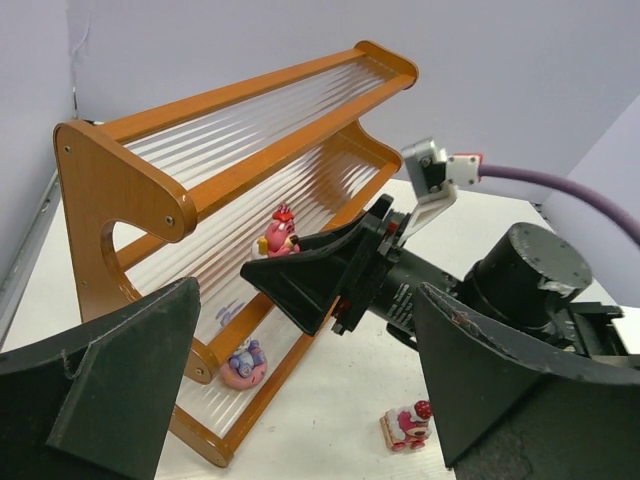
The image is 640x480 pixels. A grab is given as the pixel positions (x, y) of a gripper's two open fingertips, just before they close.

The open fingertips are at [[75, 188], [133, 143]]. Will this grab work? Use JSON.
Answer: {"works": true}

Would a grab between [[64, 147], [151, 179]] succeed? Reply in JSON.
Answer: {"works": false, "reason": "too_narrow"}

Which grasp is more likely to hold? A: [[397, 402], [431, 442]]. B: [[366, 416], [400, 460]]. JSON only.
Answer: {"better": "A", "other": "misses"}

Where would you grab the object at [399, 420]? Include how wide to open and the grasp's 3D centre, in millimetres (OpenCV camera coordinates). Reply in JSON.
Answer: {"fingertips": [[398, 401], [430, 443]], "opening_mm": 57, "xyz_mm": [114, 211, 465]}

